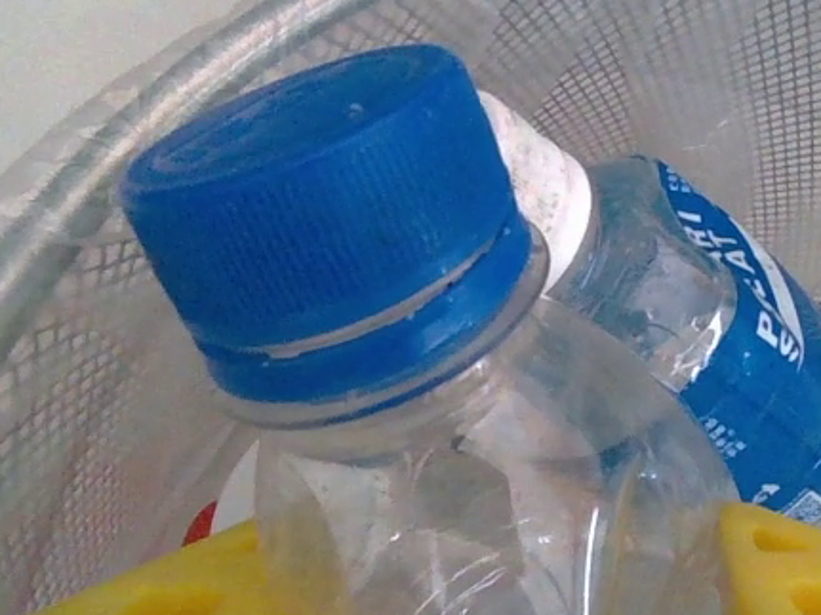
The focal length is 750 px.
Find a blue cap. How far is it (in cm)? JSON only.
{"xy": [322, 198], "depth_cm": 6.2}
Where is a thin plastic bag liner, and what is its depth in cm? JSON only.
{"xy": [800, 56], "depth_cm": 16.2}
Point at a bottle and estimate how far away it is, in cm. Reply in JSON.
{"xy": [479, 469], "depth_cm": 7.0}
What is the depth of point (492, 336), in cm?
7.0
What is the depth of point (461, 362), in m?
0.069
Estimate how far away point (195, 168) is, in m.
0.063
